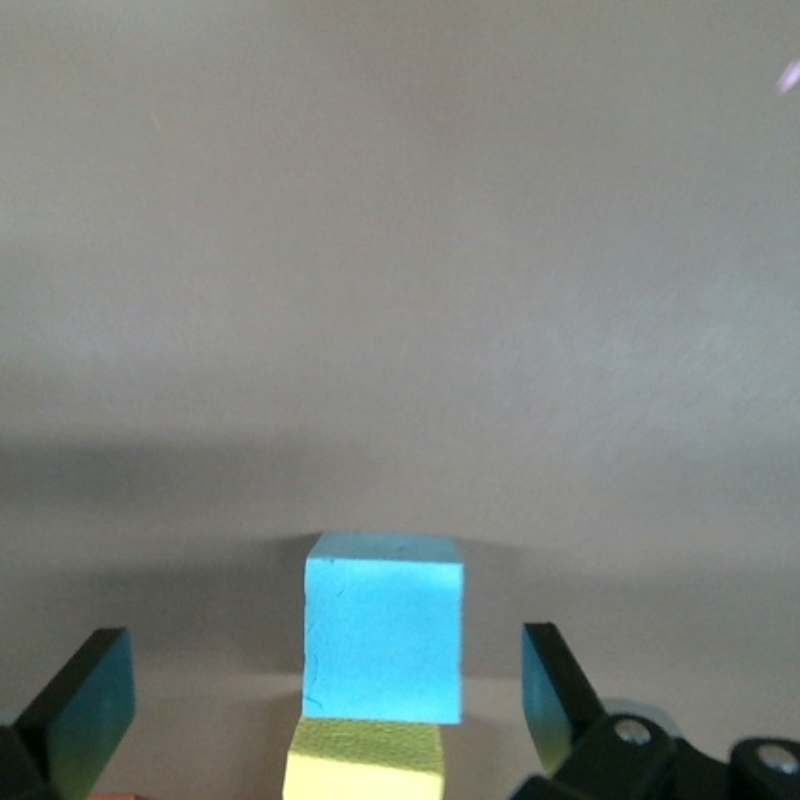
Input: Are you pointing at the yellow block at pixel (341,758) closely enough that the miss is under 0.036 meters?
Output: no
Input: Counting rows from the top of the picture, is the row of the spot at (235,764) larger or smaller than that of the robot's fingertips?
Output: larger
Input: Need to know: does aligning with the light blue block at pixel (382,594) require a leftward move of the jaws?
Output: no
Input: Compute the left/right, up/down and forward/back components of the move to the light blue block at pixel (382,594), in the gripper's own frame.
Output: 0.015 meters right / 0.022 meters down / 0.074 meters forward
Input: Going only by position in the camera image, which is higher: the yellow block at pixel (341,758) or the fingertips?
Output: the fingertips
